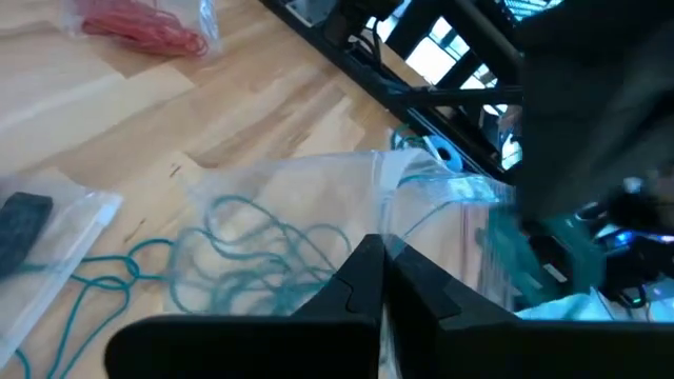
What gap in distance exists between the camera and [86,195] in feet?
0.823

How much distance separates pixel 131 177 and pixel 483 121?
0.557 metres

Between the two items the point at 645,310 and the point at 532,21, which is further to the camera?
the point at 645,310

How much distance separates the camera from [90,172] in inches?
10.57

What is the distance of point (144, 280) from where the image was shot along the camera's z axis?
24.8cm

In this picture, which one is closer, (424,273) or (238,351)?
(238,351)

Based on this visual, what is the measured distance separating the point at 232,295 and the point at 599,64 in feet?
0.889

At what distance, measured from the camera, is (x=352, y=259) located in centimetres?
8.5

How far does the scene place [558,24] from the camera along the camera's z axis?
0.385 ft

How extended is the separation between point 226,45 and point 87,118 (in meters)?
0.200

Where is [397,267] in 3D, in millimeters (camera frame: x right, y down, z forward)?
(13, 18, 80)

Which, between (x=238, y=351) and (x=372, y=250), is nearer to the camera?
(x=238, y=351)

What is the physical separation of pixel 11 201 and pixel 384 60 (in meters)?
0.539

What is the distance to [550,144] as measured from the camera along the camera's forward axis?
0.350 ft

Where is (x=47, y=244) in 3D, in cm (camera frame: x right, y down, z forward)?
(-19.4, 3.5, 22.3)

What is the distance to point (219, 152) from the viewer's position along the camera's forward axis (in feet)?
1.119

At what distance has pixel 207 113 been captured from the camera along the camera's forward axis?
360 mm

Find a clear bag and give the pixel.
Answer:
[317, 200]
